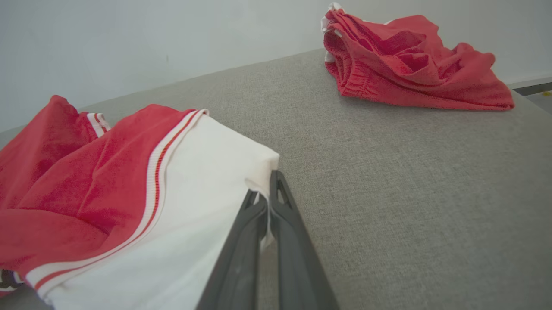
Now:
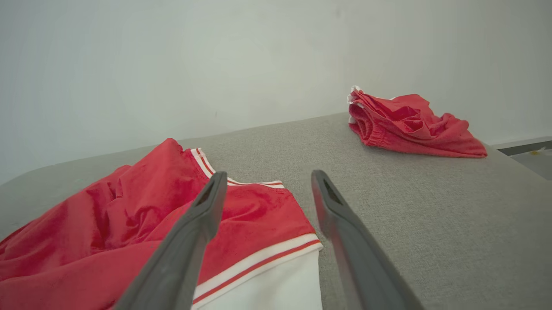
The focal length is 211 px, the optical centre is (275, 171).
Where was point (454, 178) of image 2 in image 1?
[466, 146]
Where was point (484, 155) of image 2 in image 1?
[510, 106]
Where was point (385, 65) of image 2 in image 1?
out of view
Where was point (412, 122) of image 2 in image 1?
[411, 57]
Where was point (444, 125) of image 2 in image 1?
[458, 61]
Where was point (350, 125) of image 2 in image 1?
[327, 64]
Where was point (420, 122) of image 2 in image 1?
[424, 57]
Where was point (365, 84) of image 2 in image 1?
[356, 7]
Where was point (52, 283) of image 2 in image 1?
out of view
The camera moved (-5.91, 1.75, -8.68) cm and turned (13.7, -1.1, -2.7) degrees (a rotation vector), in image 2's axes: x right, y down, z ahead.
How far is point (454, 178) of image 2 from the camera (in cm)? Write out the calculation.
Match in image 1: (466, 146)
Lens distortion: too large to triangulate
Estimated depth ≈ 24.7 cm
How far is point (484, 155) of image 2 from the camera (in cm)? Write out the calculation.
Match in image 1: (510, 106)
Lens distortion: too large to triangulate
Estimated depth ≈ 27.6 cm
